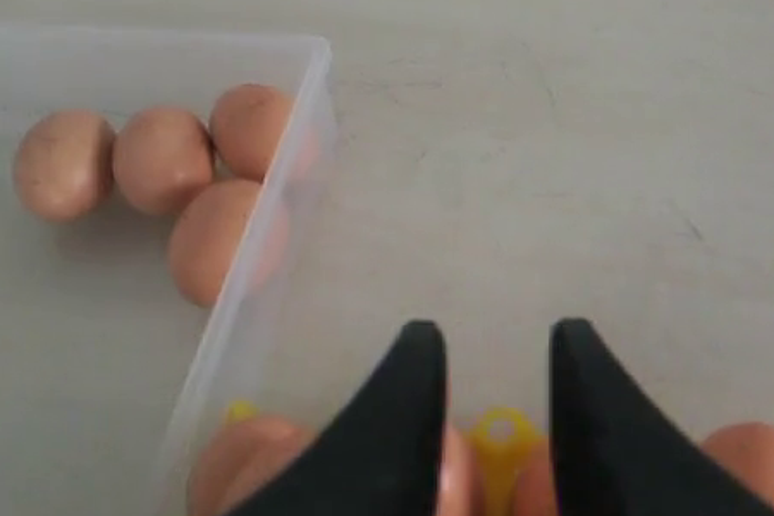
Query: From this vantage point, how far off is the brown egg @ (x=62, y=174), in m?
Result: 0.367 m from the camera.
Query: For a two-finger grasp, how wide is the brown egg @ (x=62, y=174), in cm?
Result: Around 4.1 cm across.
